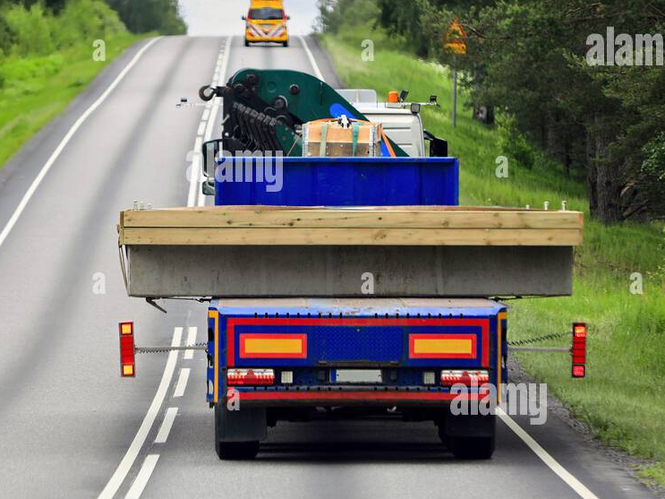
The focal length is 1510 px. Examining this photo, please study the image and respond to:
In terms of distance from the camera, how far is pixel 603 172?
4130 cm

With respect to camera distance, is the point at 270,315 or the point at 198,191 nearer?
the point at 270,315

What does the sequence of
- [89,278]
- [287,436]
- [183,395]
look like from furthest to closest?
1. [89,278]
2. [183,395]
3. [287,436]

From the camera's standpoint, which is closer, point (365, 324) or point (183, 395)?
point (365, 324)

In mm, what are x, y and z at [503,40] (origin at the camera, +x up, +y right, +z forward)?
(5018, 4104, 36505)

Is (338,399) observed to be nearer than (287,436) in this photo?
Yes

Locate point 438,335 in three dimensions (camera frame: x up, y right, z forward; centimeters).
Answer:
(-79, 97, 1398)

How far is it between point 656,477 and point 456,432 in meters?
1.89

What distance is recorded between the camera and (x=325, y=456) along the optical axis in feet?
50.0

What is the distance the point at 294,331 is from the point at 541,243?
2.60 metres

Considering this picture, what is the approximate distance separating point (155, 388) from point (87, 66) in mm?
45438

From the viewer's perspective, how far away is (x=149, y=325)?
2592 centimetres

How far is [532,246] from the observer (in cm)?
1503

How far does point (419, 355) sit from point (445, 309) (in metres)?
0.49

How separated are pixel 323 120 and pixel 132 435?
4317mm

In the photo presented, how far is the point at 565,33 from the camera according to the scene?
27928 mm

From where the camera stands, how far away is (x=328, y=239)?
47.4 ft

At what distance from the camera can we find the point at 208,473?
14257mm

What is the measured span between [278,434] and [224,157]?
10.4 ft

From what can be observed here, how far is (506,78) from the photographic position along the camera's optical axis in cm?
3647

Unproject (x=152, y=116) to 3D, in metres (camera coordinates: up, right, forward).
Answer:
(4.36, -5.92, 49.37)

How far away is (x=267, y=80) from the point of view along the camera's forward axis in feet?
61.2

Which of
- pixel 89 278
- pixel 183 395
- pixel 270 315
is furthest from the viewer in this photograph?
pixel 89 278
